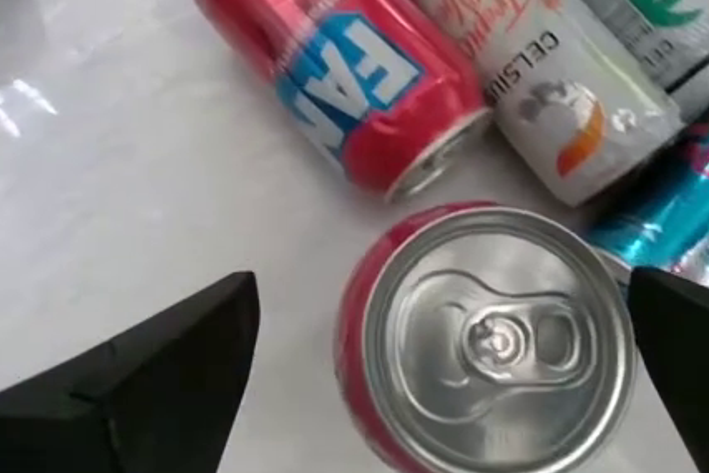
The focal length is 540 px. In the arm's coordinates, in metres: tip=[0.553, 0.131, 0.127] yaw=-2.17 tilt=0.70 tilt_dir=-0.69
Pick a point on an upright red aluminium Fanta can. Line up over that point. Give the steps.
Upright red aluminium Fanta can: at (488, 349)
Spot straight below the gripper: (441, 305)
Error right in the image ≈ 0.009 m
Error up in the image ≈ -0.008 m
Image right, in the arm's axes = (cos(yaw), sin(yaw)) = (cos(-2.17), sin(-2.17)) = (-0.564, -0.826)
Image up, in the arm's axes = (-sin(yaw), cos(yaw)) = (0.826, -0.564)
Move = error right × image right + error up × image up = 0.009 × (-0.564, -0.826) + (-0.008) × (0.826, -0.564) = (-0.012, -0.003) m
Target = tip + move = (0.553, 0.131) + (-0.012, -0.003) = (0.541, 0.128) m
Distance to move = √((-0.012)² + (-0.003)²) = 0.012 m
Already lined up (within 0.02 m)? 0.012 < 0.02, so yes
